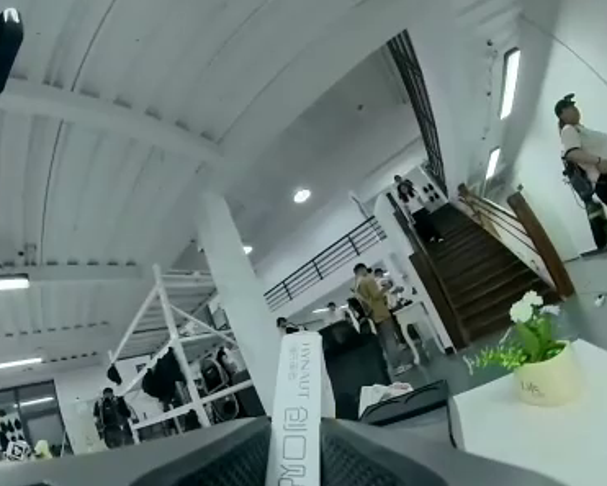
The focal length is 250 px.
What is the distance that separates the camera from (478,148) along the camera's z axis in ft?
12.92

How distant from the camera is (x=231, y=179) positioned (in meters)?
2.22

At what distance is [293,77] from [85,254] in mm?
2734

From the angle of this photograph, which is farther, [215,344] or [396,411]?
[215,344]

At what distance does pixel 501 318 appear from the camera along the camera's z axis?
93.51 inches

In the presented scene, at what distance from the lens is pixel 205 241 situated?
2101 mm

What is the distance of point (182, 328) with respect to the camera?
96.85 inches

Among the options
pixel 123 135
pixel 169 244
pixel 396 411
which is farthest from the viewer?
pixel 169 244

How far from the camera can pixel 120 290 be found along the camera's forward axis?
3.11 m

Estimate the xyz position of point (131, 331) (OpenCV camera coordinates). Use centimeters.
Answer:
(-159.1, 74.3, 189.0)

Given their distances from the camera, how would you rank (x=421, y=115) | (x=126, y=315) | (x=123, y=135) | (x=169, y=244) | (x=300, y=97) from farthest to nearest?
(x=421, y=115) > (x=126, y=315) > (x=169, y=244) > (x=300, y=97) > (x=123, y=135)

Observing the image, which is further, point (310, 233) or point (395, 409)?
point (310, 233)

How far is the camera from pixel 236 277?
6.191 feet

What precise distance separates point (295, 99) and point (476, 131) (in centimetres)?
329.2

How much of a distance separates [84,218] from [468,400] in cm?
298.0

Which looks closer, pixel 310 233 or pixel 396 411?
pixel 396 411

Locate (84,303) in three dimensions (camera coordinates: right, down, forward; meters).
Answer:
(-3.268, 0.728, 2.876)

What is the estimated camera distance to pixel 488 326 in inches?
95.45

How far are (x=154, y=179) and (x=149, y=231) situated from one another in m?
0.76

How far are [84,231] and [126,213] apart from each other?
1.633ft

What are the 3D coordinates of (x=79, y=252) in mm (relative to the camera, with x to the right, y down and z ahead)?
(-2467, -21, 2203)

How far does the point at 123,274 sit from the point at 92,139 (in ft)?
6.04

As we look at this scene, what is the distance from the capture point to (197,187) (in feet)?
7.59
